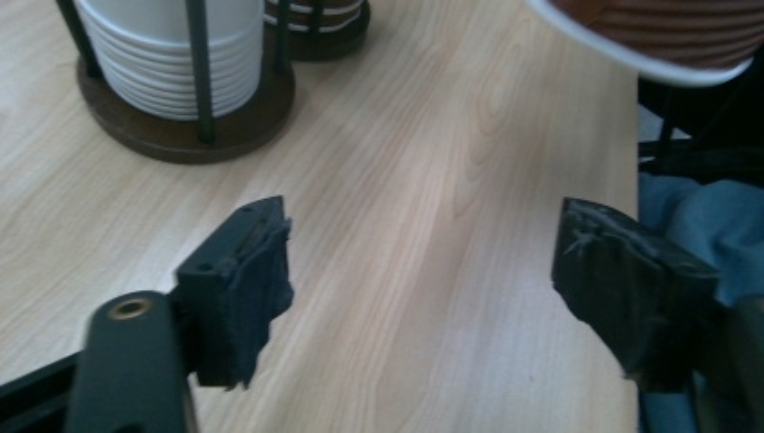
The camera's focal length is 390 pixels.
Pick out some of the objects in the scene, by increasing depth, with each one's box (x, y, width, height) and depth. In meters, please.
1. stack of white cups: [77, 0, 186, 121]; 0.157 m
2. blue fabric: [638, 173, 126, 260]; 0.280 m

